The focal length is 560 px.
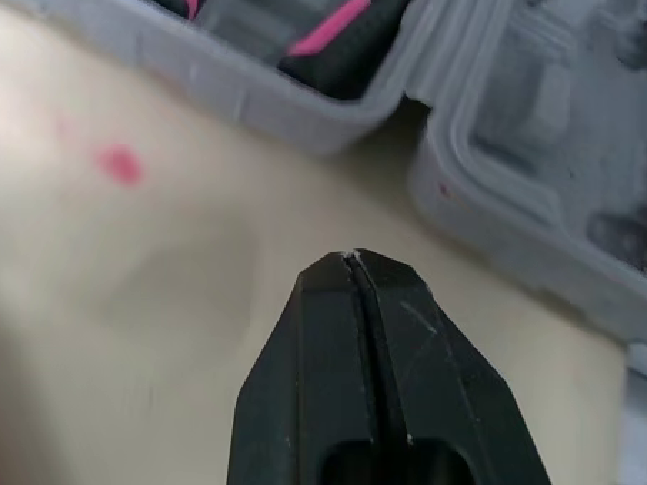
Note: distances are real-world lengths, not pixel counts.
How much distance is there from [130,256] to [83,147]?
25 millimetres

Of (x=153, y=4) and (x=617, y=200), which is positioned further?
(x=617, y=200)

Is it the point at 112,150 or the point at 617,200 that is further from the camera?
the point at 617,200

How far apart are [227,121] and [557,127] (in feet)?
0.274

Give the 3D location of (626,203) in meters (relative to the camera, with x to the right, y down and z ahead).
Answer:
(0.077, -0.010, 0.145)

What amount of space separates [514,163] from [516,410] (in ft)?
0.304

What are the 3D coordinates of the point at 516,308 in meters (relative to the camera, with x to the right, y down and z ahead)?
(0.041, 0.014, 0.123)

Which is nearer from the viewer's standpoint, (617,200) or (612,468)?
(612,468)

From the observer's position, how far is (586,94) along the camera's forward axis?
6.29 inches

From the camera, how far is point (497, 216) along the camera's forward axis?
11.7 centimetres

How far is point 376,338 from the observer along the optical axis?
0.226 ft

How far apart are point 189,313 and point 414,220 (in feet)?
0.175

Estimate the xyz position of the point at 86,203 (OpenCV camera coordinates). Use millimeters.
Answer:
(-47, -8, 109)

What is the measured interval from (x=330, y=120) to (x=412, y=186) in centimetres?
2.4

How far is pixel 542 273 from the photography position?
124mm

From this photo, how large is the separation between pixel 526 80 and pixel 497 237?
5.4cm

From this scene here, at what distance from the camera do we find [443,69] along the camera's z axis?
0.434ft

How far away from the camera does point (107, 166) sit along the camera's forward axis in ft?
0.368

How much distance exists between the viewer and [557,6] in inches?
6.58

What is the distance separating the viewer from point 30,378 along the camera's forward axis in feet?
0.310

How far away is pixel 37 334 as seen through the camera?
0.322 ft
